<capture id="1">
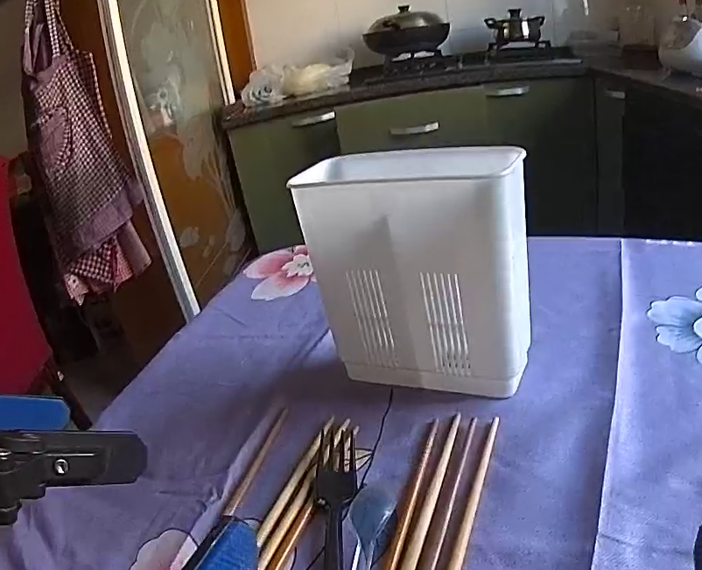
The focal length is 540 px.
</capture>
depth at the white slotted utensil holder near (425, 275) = 0.3m
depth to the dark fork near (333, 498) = 0.3m
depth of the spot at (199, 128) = 1.7m
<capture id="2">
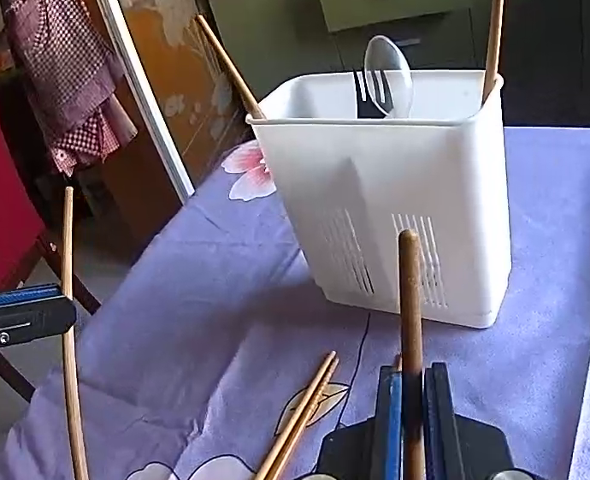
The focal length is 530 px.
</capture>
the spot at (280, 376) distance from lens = 0.4m
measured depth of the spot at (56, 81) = 1.2m
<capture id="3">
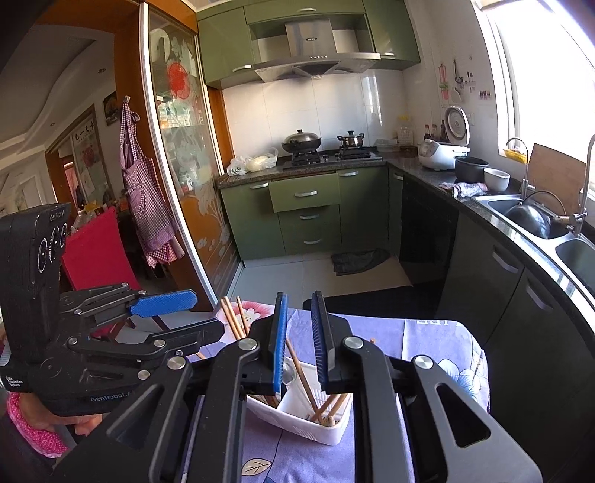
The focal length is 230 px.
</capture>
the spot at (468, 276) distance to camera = 0.7m
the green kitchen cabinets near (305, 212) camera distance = 1.7m
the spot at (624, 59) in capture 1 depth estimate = 1.8m
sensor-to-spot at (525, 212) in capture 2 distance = 0.4m
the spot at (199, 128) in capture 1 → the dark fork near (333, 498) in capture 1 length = 1.6m
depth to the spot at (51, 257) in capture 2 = 1.5m
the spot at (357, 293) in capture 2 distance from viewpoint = 0.4m
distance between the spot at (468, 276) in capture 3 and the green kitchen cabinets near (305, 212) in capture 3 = 1.2m
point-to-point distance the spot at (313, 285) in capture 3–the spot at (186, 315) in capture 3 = 1.0m
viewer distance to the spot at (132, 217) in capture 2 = 1.7m
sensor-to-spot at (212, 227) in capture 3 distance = 1.6m
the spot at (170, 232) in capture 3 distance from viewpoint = 1.2m
